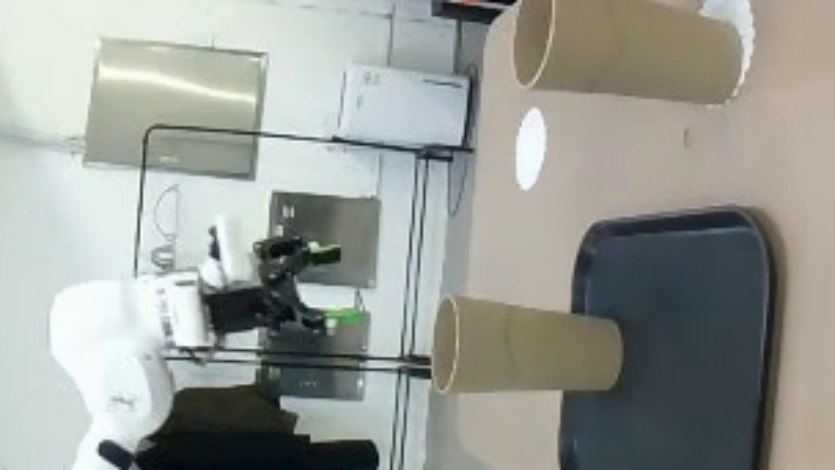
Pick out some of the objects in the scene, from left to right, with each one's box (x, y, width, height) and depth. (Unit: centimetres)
- brown paper cup: [431, 297, 193, 96], 81.7 cm
- white paper doily: [514, 107, 33, 83], 113.3 cm

